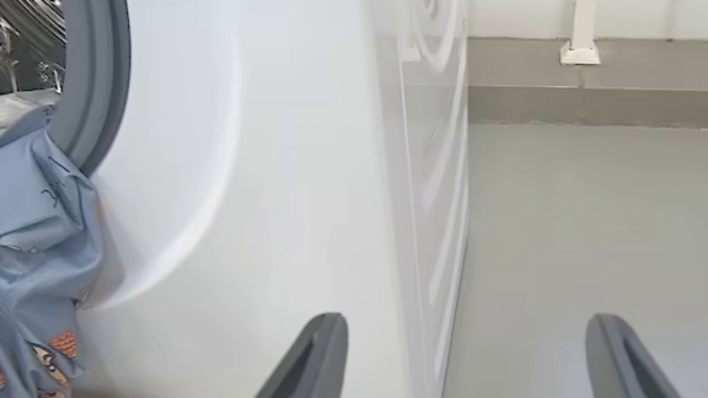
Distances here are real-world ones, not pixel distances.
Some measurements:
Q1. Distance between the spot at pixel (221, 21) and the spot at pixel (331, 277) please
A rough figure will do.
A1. 15 cm.

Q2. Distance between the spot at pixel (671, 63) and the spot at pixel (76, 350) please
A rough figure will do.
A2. 102 cm.

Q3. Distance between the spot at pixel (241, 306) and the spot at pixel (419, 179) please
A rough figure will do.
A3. 14 cm.

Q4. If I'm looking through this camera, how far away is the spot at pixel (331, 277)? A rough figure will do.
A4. 37 cm.

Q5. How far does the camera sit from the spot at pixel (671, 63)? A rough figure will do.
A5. 103 cm.

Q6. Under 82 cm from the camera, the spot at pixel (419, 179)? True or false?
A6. True.

